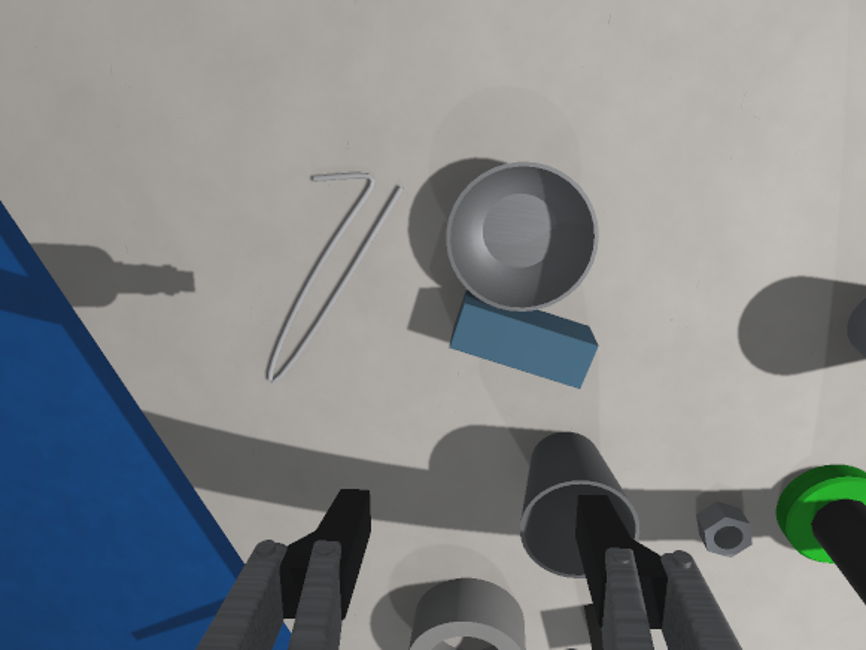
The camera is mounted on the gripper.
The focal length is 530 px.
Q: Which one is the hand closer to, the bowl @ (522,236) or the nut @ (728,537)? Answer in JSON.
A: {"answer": "bowl"}
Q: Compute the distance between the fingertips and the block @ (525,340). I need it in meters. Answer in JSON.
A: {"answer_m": 0.240}
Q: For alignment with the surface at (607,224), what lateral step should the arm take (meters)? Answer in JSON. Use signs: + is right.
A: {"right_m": 0.101}
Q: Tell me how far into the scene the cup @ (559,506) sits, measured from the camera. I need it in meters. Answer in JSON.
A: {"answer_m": 0.463}
